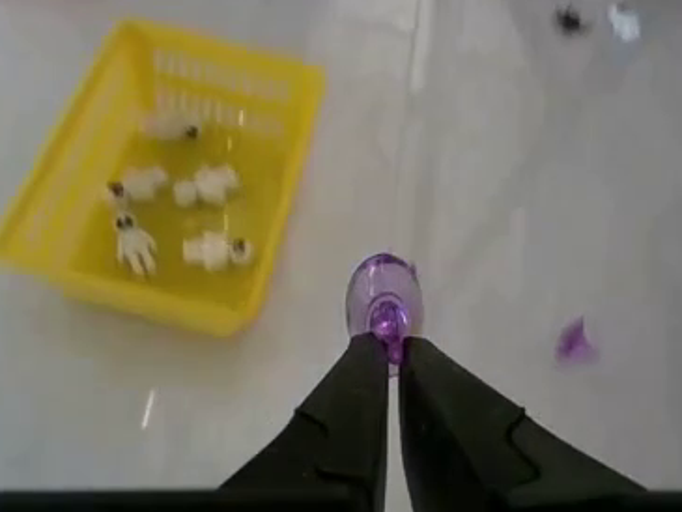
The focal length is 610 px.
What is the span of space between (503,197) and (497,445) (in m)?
0.320

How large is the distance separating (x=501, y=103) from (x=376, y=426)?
14.79 inches

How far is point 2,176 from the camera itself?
32.0 centimetres

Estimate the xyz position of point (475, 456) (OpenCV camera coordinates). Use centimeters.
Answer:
(1.5, 2.2, 6.5)

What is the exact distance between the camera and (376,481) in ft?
0.199

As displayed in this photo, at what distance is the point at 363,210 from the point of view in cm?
34.8

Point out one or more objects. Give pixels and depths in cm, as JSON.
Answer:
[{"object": "small purple trinket", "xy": [378, 298], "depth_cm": 11.7}]

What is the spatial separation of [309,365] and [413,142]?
0.161 metres

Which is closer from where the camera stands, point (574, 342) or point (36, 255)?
point (36, 255)

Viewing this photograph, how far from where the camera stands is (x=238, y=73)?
0.326 meters

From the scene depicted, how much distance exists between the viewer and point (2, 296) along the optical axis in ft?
0.947

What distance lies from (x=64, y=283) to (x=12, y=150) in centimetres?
12.7

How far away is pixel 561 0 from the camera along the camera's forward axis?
479 mm

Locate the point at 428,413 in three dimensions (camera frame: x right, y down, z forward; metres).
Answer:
(0.012, 0.021, 0.080)

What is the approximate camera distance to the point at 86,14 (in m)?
0.387

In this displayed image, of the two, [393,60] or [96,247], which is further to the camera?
[393,60]

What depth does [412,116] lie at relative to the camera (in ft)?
1.282

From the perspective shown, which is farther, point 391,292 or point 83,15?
point 83,15
